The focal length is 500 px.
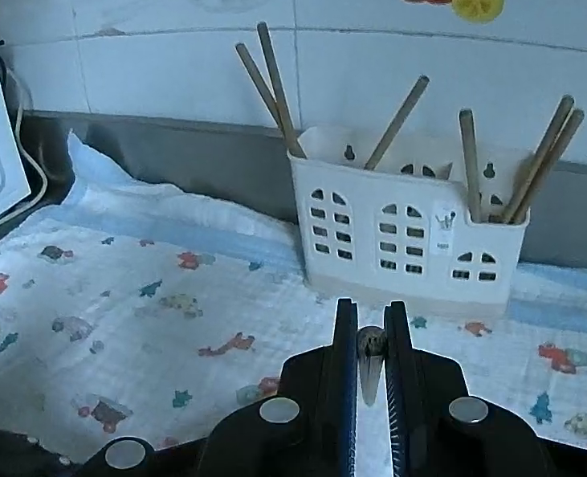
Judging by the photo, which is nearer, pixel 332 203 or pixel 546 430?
pixel 546 430

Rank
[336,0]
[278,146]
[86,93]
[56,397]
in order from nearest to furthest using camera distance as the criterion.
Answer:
[56,397] < [336,0] < [278,146] < [86,93]

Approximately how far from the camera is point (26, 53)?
2.093ft

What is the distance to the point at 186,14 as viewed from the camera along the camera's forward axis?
1.620ft

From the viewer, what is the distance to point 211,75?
523 millimetres

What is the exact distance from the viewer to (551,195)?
1.340ft

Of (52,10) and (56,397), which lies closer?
(56,397)

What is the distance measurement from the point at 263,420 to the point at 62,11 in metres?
0.664

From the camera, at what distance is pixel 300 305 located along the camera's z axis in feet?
1.488

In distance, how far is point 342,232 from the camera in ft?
1.347

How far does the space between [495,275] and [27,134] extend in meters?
0.703

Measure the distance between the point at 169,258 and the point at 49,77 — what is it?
356mm

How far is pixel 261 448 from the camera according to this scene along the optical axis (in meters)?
0.075

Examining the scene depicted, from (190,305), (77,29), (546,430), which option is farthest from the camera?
(77,29)

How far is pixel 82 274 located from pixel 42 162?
0.308 m

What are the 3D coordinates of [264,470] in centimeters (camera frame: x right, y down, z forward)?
(-0.6, 3.7, 7.3)

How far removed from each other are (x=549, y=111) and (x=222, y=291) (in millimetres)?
351

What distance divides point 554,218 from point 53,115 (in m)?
0.673

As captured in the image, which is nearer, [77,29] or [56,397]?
[56,397]

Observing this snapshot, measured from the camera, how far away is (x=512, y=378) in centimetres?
35.2

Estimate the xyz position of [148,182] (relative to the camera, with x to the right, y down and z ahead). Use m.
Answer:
(-0.190, -0.069, 0.625)

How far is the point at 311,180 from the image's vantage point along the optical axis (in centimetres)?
39.3

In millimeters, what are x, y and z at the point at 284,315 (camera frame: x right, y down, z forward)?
(-9, 70, 445)
